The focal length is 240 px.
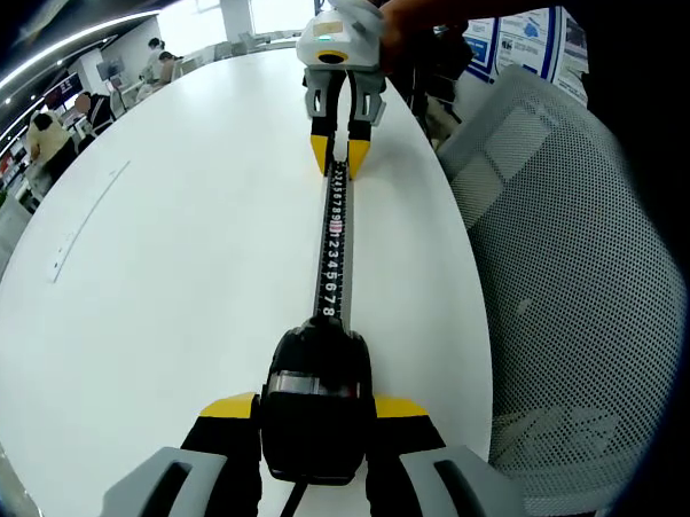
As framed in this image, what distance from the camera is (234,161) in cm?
29.9

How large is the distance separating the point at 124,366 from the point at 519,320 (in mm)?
375

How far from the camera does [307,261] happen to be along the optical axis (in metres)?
0.210

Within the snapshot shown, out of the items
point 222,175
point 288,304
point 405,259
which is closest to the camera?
point 288,304

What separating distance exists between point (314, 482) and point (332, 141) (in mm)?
299

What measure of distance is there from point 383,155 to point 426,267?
17.9cm

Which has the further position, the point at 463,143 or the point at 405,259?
the point at 463,143

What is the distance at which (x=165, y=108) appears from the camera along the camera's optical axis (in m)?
0.535

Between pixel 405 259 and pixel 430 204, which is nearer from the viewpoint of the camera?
pixel 405 259

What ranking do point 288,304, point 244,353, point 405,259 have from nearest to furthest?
point 244,353, point 288,304, point 405,259

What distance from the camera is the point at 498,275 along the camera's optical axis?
8.65 inches

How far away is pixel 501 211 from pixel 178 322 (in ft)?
1.130

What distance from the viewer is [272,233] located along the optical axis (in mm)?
227

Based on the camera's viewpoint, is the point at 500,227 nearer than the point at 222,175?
Yes

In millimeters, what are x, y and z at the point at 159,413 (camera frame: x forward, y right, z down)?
(124, -149, 124)

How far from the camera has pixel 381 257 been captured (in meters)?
0.216

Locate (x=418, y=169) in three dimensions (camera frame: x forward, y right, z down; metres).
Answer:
(0.297, 0.099, -0.119)

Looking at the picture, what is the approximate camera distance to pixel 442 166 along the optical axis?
1.091 feet

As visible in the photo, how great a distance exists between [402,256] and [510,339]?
0.135m

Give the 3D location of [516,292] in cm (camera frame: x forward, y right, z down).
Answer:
(19.2, 16.8, 2.9)

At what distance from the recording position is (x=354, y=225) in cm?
23.5

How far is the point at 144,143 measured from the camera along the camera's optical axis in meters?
0.381

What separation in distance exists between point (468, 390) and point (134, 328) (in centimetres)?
30.3
